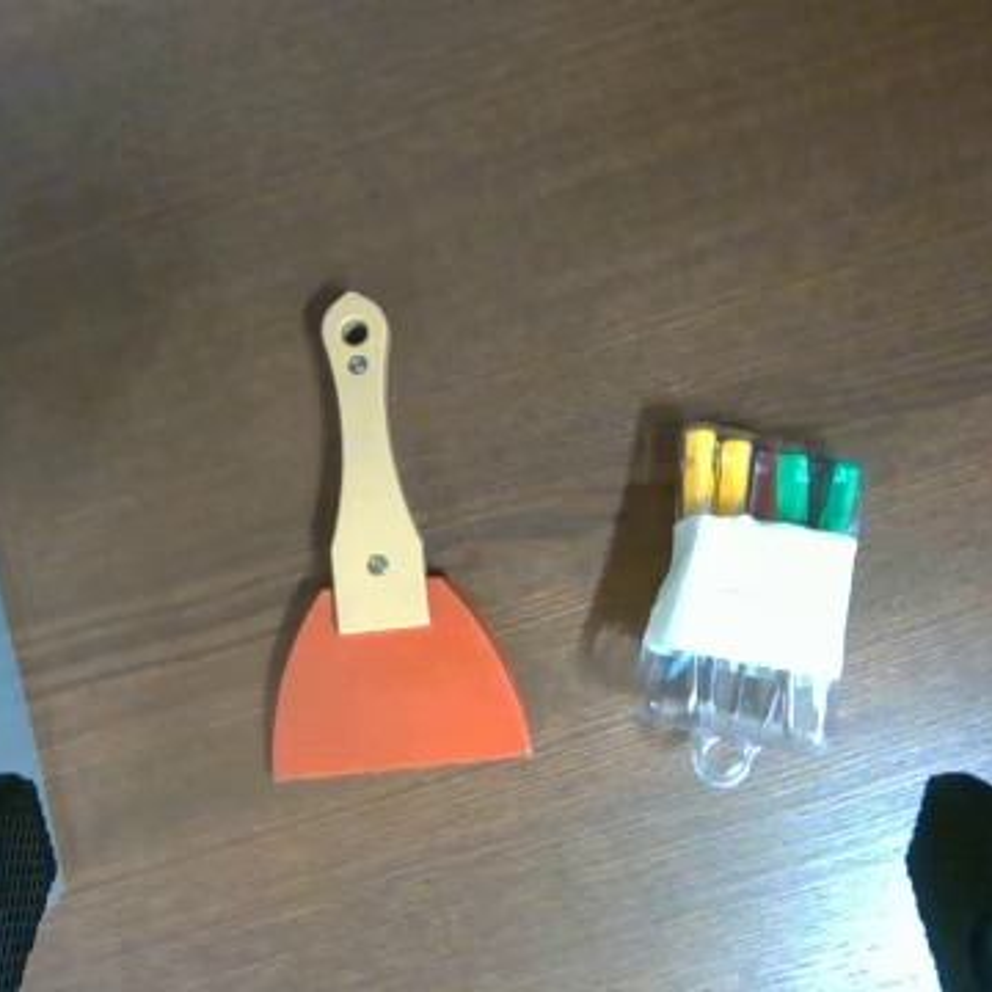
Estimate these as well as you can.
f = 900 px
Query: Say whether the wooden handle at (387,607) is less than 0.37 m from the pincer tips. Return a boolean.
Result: True
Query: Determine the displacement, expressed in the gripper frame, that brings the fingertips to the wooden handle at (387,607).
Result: Left by 0.031 m, down by 0.105 m, forward by 0.213 m
